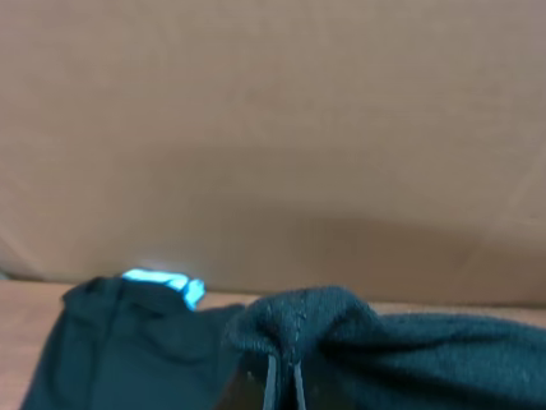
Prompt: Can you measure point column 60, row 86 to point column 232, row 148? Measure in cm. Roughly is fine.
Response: About 17 cm apart.

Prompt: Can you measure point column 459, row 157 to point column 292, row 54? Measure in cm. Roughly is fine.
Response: About 20 cm apart.

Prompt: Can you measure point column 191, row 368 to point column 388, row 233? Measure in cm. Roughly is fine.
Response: About 34 cm apart.

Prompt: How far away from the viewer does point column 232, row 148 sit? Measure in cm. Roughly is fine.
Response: It's 43 cm away.

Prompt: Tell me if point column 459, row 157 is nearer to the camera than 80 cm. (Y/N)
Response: Y.

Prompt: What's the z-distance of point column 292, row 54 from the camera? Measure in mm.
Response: Depth: 340 mm.

